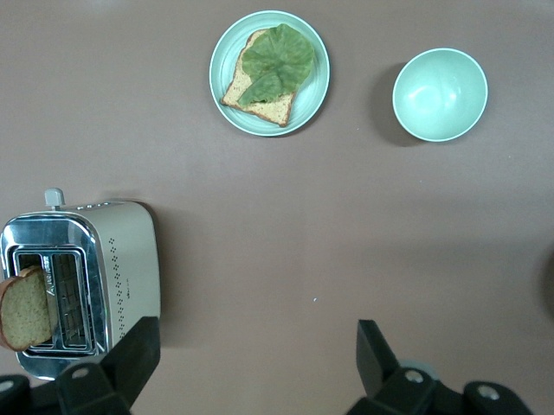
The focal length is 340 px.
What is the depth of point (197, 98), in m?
0.586
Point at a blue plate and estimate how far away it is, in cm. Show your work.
Pixel: (310, 95)
Opposite edges: (209, 73), (329, 73)
Span in the image = 329 - 209 = 120 px
Actual span ~ 19.8 cm
Depth = focal length * actual span / span in the image = 340 * 19.8 / 120 = 56.1 cm
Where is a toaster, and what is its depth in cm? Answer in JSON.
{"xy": [95, 251], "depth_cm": 45.4}
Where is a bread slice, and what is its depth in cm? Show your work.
Pixel: (23, 307)
Opposite edges: (18, 276), (27, 348)
Span in the image = sqrt((27 - 18)**2 + (348 - 276)**2) = 73 px
Actual span ~ 10.4 cm
Depth = focal length * actual span / span in the image = 340 * 10.4 / 73 = 48.4 cm
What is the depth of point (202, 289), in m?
0.631
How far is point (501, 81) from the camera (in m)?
0.530
